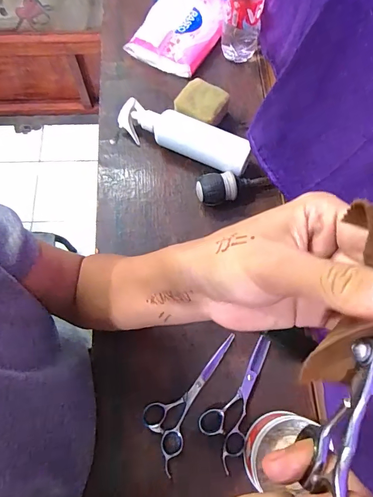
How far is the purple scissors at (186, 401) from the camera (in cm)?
40.5
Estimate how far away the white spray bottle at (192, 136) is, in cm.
50.5
